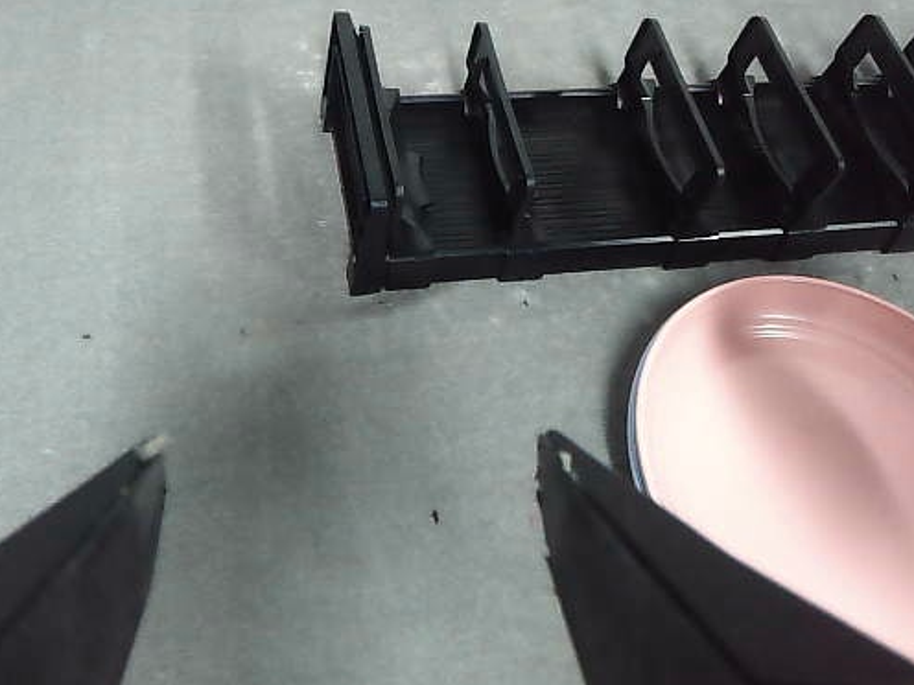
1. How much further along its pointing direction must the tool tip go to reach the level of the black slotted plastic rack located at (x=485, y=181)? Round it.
~0.34 metres
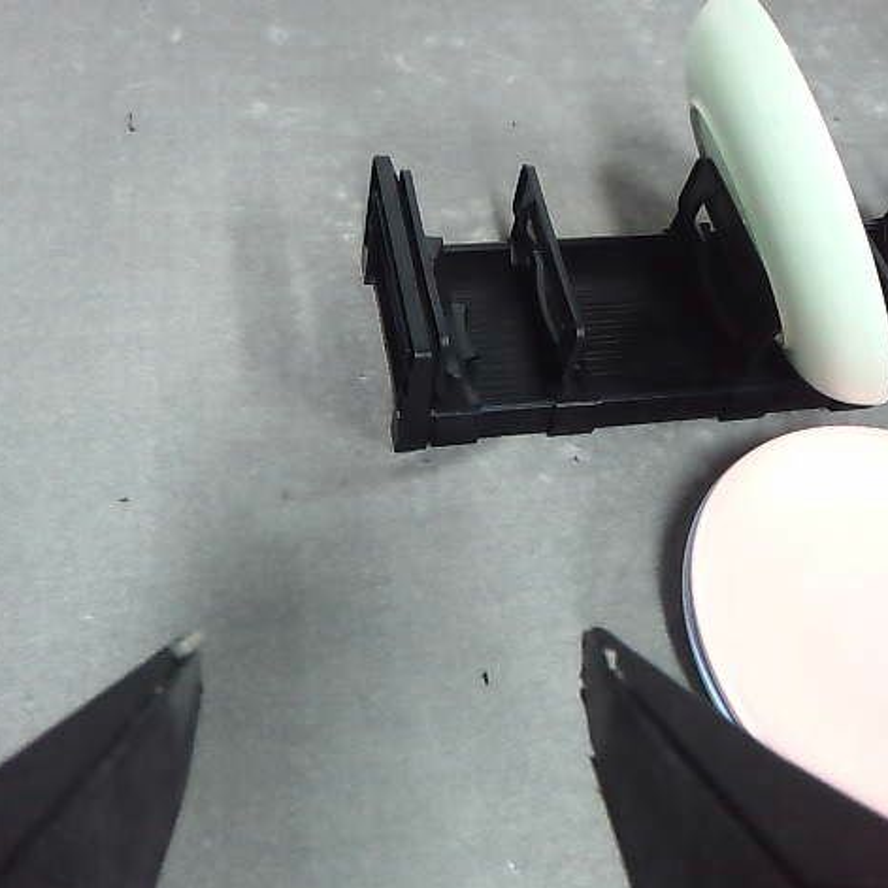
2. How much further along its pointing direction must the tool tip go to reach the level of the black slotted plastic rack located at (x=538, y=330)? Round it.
~0.33 metres
